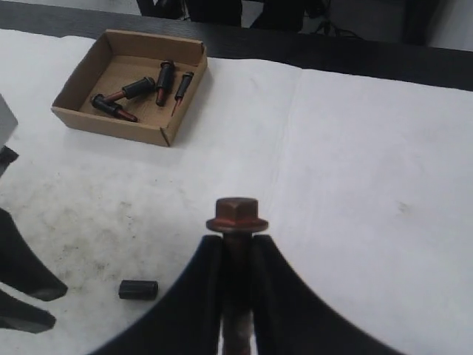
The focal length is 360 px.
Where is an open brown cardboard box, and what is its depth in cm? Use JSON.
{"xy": [111, 125], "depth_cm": 44.7}
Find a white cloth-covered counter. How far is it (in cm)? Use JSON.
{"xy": [369, 184], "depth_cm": 40.4}
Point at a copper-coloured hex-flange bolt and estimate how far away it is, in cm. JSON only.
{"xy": [237, 214], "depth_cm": 11.3}
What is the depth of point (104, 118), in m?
0.441
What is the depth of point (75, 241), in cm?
39.9
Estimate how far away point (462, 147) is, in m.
0.417
